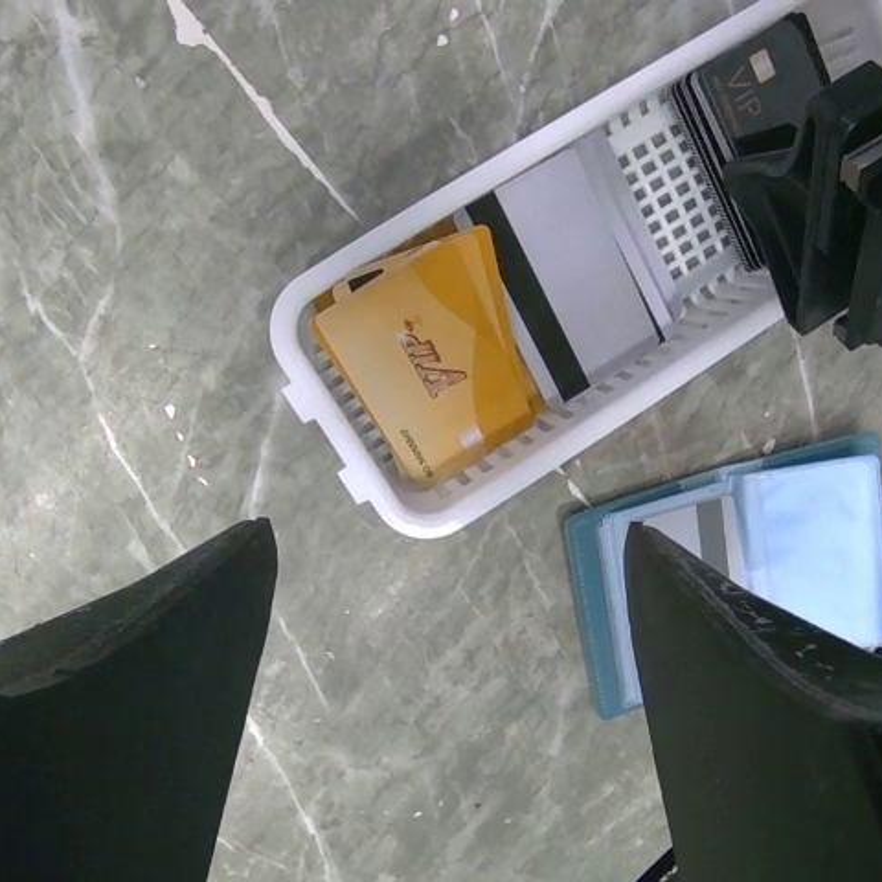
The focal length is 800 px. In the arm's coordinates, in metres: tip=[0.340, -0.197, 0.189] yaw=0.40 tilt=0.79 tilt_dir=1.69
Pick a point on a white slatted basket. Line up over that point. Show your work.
White slatted basket: pixel (712, 322)
Spot straight below the gripper: (359, 445)
Gap right in the image ≈ 0.140 m
Gap up in the image ≈ 0.044 m
Image right, in the arm's axes = (cos(yaw), sin(yaw)) = (cos(0.40), sin(0.40)) = (0.921, 0.389)
Image up, in the arm's axes = (-sin(yaw), cos(yaw)) = (-0.389, 0.921)
Move = gap right · image right + gap up · image up = 0.140 · (0.921, 0.389) + 0.044 · (-0.389, 0.921) = (0.112, 0.095) m
New position = tip + move = (0.340, -0.197) + (0.112, 0.095) = (0.452, -0.102) m
Length of the move = √(0.112² + 0.095²) = 0.147 m
Already lined up (within 0.02 m)? 0.147 ≥ 0.02, so no
